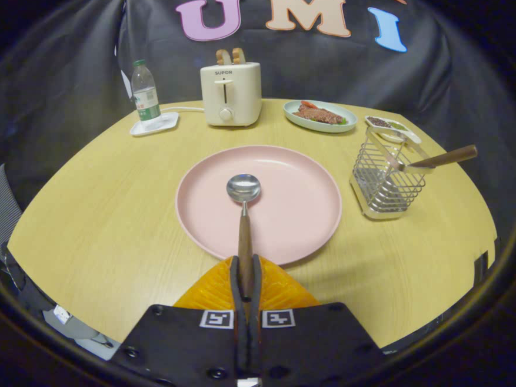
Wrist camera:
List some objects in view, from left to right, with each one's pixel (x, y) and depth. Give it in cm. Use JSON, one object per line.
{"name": "plastic bottle", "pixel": [143, 86], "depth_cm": 38.9}
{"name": "white tray", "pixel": [170, 119], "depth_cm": 52.8}
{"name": "white toaster", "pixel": [231, 93], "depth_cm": 38.2}
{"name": "oval food plate", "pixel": [290, 107], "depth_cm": 52.2}
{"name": "pink plate", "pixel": [298, 208], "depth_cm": 24.4}
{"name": "cooked meat", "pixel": [319, 115], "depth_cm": 41.9}

